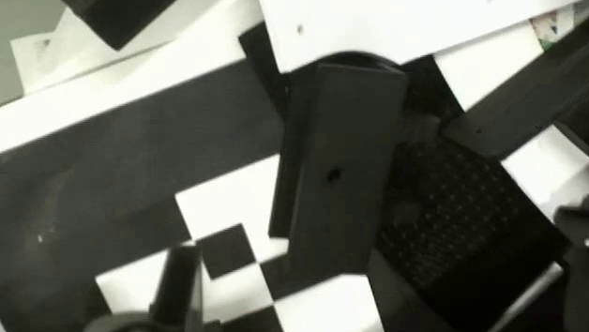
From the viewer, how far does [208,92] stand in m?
0.260

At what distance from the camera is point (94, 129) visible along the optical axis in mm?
254

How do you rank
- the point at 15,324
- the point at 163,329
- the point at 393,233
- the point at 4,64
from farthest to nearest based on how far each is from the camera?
the point at 393,233, the point at 15,324, the point at 4,64, the point at 163,329

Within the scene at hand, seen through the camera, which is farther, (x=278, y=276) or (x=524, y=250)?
(x=524, y=250)

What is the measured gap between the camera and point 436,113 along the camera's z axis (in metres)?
0.280

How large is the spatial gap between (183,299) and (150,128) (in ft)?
0.460

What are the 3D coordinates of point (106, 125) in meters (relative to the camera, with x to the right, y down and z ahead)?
(-0.071, -0.015, 0.255)

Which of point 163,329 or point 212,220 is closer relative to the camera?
point 163,329

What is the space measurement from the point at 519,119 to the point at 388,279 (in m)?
0.091

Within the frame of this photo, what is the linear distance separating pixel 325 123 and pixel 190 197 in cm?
6.4

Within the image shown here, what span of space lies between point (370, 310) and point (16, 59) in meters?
0.181

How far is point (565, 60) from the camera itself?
0.270 metres

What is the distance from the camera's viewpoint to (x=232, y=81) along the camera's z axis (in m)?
0.261

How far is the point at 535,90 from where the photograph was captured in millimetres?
267

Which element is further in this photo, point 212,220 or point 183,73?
point 212,220

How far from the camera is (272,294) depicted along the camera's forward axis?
0.294m

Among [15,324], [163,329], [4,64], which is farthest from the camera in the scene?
[15,324]

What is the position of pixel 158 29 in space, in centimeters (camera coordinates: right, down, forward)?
(-5.0, -5.0, 24.9)

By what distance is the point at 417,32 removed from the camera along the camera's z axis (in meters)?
0.263

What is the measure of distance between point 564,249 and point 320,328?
0.385ft

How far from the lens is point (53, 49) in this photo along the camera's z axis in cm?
24.3

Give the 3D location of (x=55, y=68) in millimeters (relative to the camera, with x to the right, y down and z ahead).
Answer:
(-87, -35, 245)

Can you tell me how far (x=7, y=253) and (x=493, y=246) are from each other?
20.7 centimetres
